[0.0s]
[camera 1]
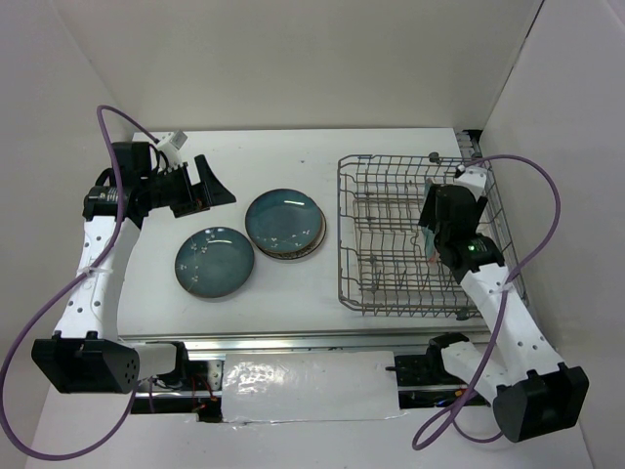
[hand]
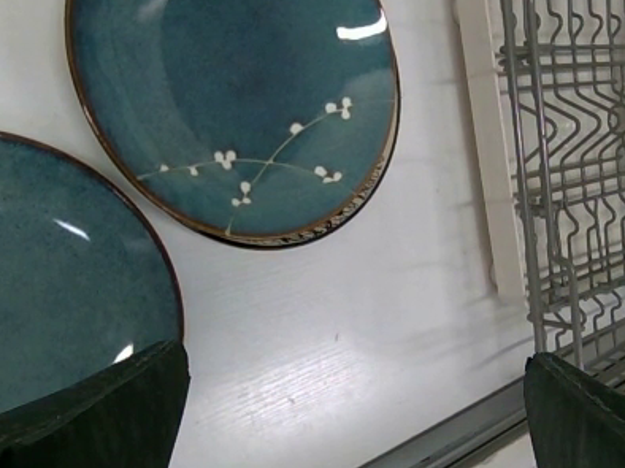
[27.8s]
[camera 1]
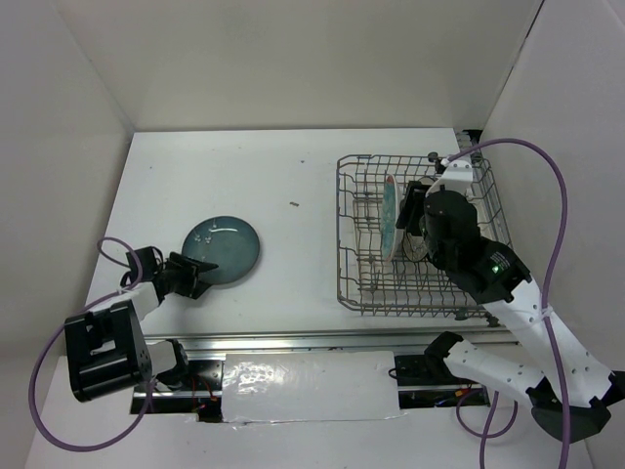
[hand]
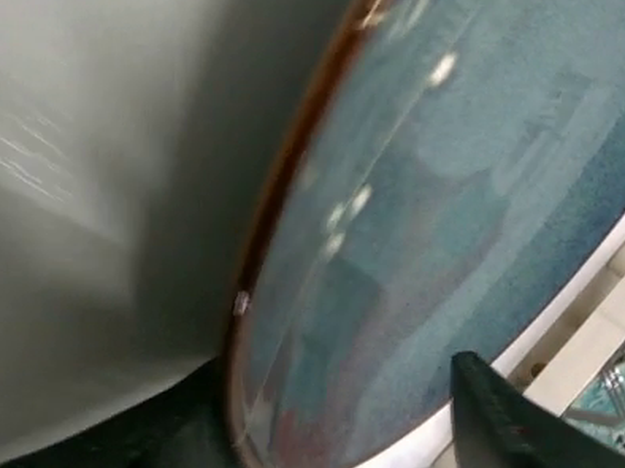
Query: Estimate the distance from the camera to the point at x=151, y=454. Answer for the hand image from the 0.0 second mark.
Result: approx. 5.1 inches
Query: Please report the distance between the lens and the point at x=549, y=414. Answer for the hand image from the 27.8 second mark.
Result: approx. 3.7 inches
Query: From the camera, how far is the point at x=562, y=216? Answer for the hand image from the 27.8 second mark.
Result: approx. 8.3 inches
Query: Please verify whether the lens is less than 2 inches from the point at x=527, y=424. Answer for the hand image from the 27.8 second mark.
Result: no
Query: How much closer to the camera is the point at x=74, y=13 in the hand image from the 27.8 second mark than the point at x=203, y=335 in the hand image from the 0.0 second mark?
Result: 13.3 inches
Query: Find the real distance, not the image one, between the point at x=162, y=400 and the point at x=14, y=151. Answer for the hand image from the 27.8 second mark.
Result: approx. 1.8 inches
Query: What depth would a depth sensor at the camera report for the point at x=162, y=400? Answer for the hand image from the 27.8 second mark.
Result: approx. 4.1 inches
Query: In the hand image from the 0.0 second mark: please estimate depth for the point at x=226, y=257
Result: approx. 16.5 inches
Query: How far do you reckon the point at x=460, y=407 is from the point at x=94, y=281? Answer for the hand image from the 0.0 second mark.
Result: approx. 13.1 inches
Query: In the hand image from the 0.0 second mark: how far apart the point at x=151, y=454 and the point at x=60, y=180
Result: approx. 9.9 inches
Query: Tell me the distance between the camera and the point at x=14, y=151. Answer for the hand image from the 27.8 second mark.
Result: approx. 3.1 inches
